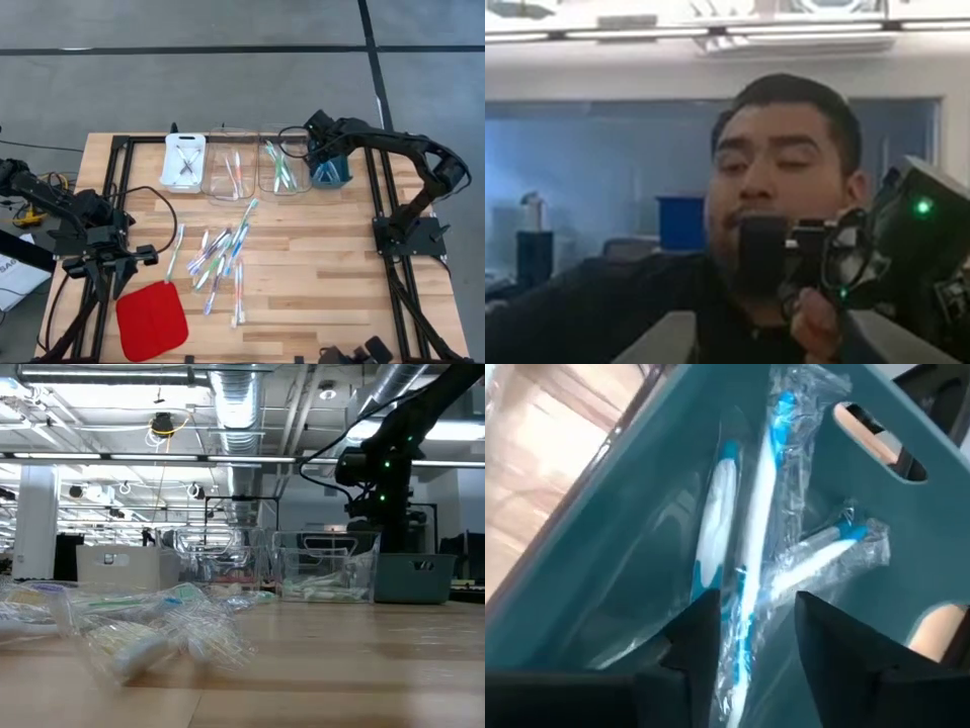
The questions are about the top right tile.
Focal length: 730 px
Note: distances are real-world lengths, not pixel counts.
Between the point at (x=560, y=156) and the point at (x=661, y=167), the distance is 2.4 feet.
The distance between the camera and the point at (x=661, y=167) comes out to 17.1 feet.
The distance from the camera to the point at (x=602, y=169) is 17.1 feet.
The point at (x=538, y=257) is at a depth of 16.8 feet.
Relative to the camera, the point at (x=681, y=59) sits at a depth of 17.3 feet.
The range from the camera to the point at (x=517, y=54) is 17.3 feet.
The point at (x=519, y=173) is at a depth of 17.1 feet.
